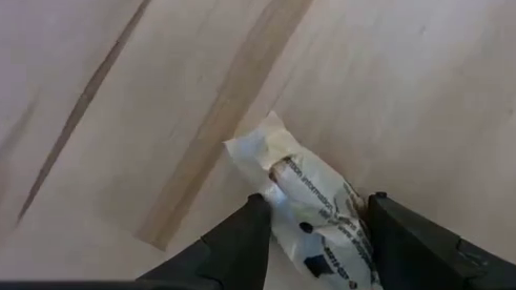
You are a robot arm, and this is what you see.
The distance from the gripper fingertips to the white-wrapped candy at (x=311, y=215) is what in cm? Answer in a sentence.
Measured from the fingertips, the white-wrapped candy at (x=311, y=215) is 1.4 cm away.

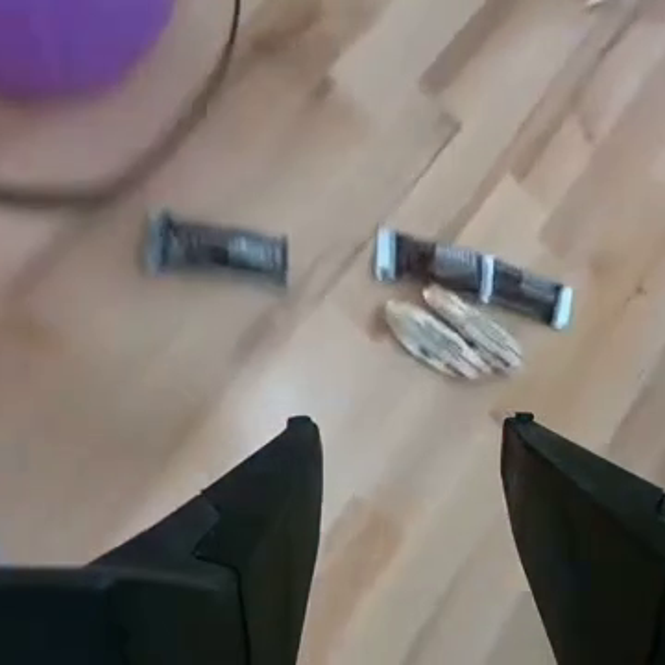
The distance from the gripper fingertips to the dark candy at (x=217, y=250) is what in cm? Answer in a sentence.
Measured from the fingertips, the dark candy at (x=217, y=250) is 25.0 cm away.

